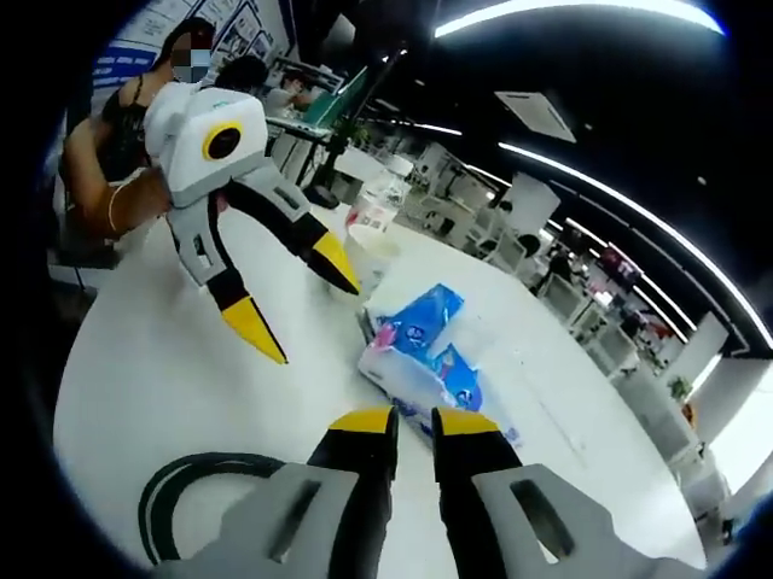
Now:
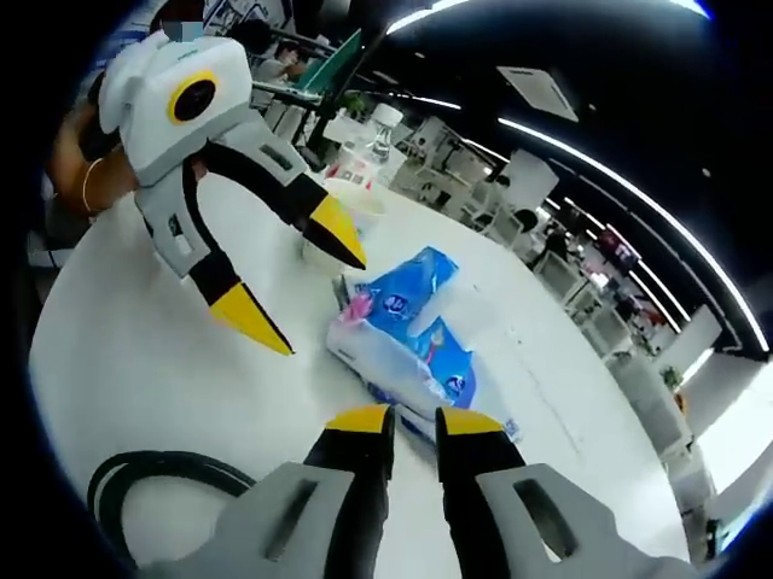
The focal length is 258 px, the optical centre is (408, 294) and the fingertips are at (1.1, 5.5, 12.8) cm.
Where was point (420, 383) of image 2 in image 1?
[436, 395]
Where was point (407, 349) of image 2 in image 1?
[427, 368]
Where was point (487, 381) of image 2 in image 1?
[491, 395]
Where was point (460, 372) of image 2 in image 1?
[468, 387]
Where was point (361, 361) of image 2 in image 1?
[388, 380]
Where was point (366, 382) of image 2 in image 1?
[391, 397]
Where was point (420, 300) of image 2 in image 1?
[435, 330]
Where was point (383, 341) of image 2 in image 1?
[407, 363]
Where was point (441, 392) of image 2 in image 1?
[453, 402]
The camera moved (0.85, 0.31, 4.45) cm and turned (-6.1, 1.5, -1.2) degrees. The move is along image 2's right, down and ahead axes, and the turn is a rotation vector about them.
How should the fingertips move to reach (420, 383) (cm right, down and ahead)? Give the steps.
Match in image 1: (436, 395)
Lens distortion: too large to triangulate
Depth ≈ 16.3 cm
Right of the camera ≈ 0.7 cm
Down from the camera ≈ 5.9 cm
Offset = (right, down, depth) - fingertips = (0.7, 5.9, 16.3) - (1.1, 5.5, 12.8) = (-0.4, 0.4, 3.5) cm
If I closed now, would that point be between the fingertips? no
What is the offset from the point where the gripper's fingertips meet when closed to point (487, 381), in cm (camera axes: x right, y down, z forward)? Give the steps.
Match in image 1: (491, 395)
Lens distortion: too large to triangulate
Depth ≈ 25.5 cm
Right of the camera ≈ 8.4 cm
Down from the camera ≈ 9.3 cm
Offset = (right, down, depth) - fingertips = (8.4, 9.3, 25.5) - (1.1, 5.5, 12.8) = (7.3, 3.8, 12.7) cm
If I closed now, would that point be between the fingertips? no
